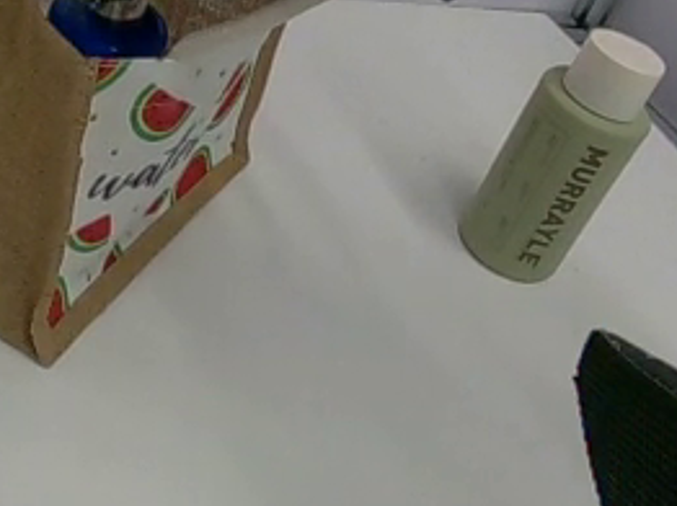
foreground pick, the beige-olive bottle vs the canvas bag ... the canvas bag
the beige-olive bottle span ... 158 millimeters
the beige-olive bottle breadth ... 67 millimeters
